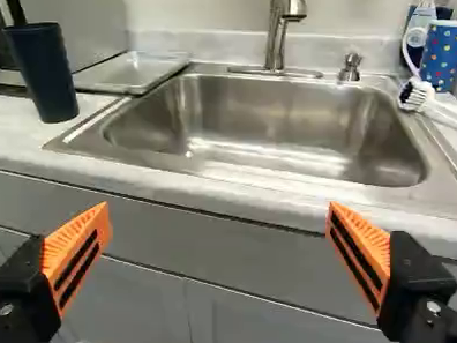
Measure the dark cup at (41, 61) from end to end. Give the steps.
True size ≈ 17.0 cm
Endpoints: (31, 25), (58, 121)
Size in pixels = sqrt((58 - 31)^2 + (121 - 25)^2) = 100 px
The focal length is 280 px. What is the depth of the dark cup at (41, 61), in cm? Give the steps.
Depth = focal length * true size / size in pixels = 280 * 17.0 / 100 = 47.6 cm
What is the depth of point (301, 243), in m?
0.347
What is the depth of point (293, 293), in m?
0.406
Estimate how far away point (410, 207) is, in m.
0.315
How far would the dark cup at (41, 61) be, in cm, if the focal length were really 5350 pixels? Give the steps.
Depth = focal length * true size / size in pixels = 5350 * 17.0 / 100 = 909.5 cm
